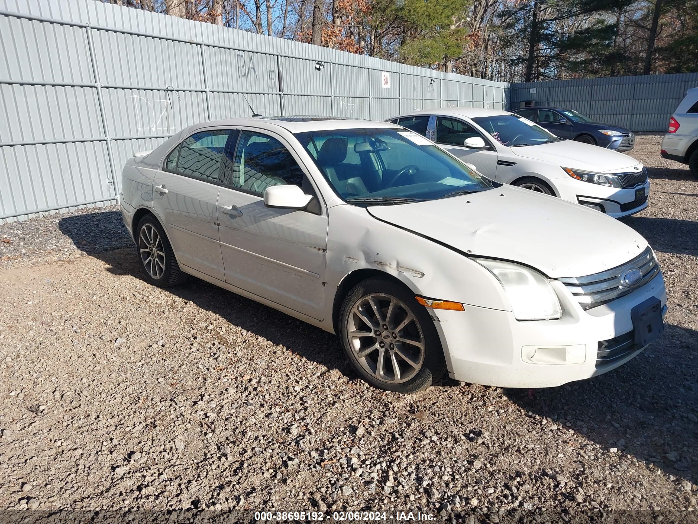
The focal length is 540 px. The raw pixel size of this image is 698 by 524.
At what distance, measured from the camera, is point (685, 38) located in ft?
102

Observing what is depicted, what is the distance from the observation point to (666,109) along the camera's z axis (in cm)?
2575

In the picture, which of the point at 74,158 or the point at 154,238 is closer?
the point at 154,238

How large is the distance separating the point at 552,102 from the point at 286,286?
2940cm

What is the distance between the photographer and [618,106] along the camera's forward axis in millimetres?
27109

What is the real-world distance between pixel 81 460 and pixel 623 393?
126 inches

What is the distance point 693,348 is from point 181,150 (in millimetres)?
4567

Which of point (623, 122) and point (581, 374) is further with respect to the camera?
point (623, 122)

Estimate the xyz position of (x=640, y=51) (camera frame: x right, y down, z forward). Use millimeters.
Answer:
(19477, -14039, 35938)

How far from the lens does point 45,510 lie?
2.49m

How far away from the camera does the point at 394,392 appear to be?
3393 mm

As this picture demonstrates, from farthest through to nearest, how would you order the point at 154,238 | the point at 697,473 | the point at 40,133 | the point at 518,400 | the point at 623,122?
the point at 623,122
the point at 40,133
the point at 154,238
the point at 518,400
the point at 697,473

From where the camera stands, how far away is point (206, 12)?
29844 millimetres

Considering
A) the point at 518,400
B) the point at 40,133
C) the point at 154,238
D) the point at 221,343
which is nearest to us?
the point at 518,400

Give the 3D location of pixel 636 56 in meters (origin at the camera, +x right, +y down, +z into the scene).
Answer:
(18.56, -13.22, 34.66)

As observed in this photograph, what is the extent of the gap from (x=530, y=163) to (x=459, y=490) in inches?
215

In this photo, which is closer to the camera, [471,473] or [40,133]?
[471,473]

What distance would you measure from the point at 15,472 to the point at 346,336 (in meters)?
1.94

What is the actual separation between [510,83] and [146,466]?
32974 millimetres

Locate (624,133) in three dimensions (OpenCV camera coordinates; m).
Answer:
(8.68, -4.05, 16.95)

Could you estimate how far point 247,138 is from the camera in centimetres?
438

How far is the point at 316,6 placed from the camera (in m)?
21.6

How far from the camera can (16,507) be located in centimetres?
251
